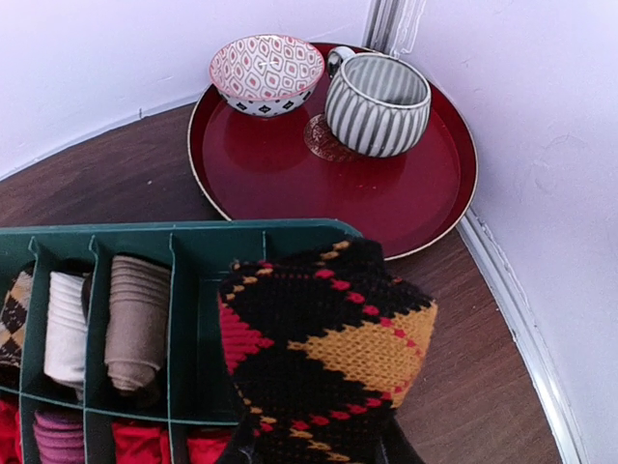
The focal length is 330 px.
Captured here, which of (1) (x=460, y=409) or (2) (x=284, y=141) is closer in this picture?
(1) (x=460, y=409)

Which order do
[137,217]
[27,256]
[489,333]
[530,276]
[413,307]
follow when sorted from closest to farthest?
1. [413,307]
2. [27,256]
3. [489,333]
4. [137,217]
5. [530,276]

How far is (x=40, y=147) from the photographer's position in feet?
0.998

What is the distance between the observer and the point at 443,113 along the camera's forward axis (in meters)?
0.357

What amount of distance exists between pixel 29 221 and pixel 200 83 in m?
0.258

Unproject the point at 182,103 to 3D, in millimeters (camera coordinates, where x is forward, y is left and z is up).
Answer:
(356, 159, 152)

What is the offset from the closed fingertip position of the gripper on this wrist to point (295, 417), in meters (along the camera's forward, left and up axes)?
(-0.033, 0.005, 0.017)

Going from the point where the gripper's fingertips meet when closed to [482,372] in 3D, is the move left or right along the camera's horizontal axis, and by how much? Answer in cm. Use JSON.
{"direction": "right", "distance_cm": 14.5}

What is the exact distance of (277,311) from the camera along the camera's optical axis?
2.66 inches

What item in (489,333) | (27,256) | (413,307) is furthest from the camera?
(489,333)

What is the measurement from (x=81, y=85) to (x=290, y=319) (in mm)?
372

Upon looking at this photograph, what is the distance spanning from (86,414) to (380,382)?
0.192 m

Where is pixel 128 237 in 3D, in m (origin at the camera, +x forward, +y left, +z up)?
(0.190, 0.120, -0.005)

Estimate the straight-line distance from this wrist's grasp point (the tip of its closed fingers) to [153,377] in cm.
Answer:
14.5

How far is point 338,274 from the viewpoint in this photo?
0.070 meters

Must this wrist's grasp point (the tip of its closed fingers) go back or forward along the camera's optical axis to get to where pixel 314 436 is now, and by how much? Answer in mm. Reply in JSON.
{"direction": "back", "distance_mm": 35}

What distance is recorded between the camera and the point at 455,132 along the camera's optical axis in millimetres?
347

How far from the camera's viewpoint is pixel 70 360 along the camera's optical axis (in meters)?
0.171

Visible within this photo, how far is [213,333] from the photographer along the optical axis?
0.236 meters

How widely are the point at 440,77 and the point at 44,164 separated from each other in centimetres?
49.1

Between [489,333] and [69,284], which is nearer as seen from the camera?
[69,284]

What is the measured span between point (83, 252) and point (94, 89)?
211mm

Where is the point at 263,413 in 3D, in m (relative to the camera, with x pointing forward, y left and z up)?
(0.061, 0.010, -0.038)

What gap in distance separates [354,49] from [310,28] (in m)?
0.061

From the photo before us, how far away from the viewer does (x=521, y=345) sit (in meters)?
0.295

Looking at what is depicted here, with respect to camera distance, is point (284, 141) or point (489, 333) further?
point (284, 141)

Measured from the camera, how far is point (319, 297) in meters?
0.067
